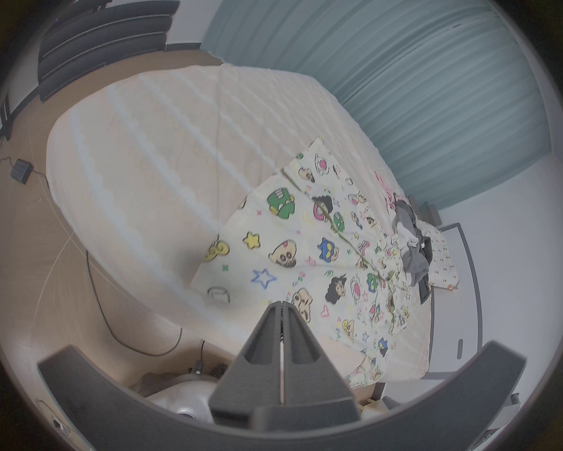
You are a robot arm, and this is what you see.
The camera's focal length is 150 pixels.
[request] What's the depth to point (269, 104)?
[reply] About 34.3 cm
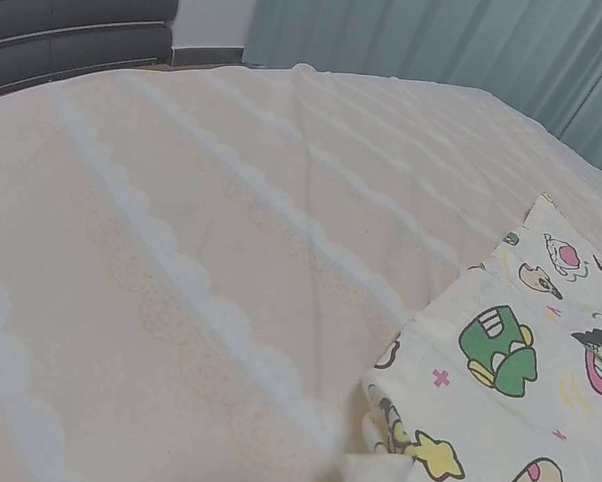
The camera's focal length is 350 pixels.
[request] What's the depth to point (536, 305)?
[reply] About 20.0 cm
